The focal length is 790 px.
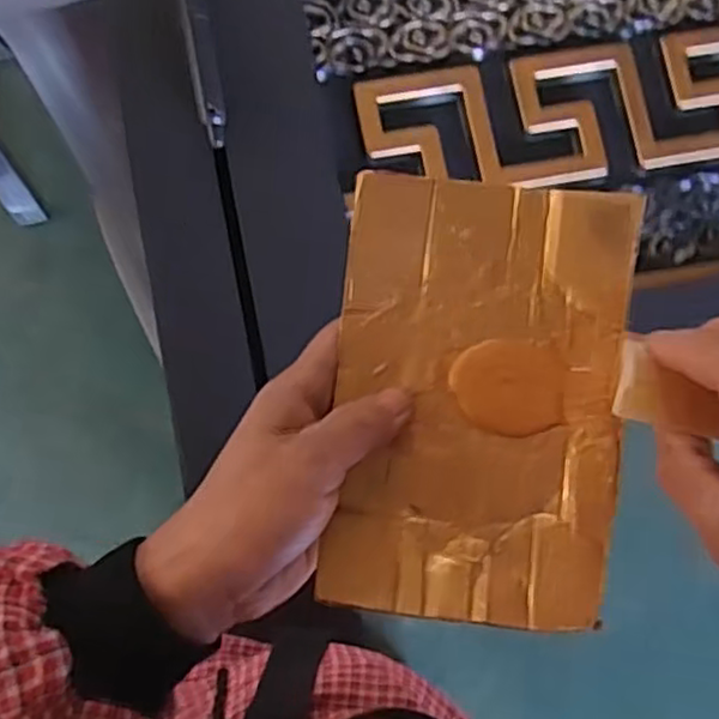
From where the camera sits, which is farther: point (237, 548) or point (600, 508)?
point (600, 508)

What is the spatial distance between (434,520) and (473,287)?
0.093 metres

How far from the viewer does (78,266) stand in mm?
1303

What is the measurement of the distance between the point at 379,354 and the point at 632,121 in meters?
0.353

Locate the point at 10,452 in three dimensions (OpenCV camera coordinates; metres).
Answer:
(-0.549, 0.146, 1.247)

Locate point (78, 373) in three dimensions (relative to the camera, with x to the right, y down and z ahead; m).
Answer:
(-0.457, 0.022, 1.289)

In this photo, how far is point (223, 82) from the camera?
0.519 metres

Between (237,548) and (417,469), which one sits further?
(417,469)

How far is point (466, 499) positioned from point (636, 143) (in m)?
0.362

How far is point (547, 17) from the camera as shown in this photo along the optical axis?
1.885 feet

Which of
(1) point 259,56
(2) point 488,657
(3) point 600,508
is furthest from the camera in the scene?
(2) point 488,657

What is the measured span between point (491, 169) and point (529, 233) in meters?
0.251

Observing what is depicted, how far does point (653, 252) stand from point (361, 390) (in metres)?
0.331

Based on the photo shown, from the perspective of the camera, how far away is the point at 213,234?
514 mm

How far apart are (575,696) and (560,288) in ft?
3.358

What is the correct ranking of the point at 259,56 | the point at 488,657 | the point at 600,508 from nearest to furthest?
1. the point at 600,508
2. the point at 259,56
3. the point at 488,657

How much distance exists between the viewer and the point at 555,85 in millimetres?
562

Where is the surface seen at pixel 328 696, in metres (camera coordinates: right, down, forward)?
(-0.016, 0.179, 0.424)

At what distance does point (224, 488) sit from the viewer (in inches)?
11.04

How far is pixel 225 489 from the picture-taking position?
0.279 metres

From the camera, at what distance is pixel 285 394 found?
0.980 ft

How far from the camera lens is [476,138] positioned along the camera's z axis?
55.5cm

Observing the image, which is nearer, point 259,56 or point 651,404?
point 651,404
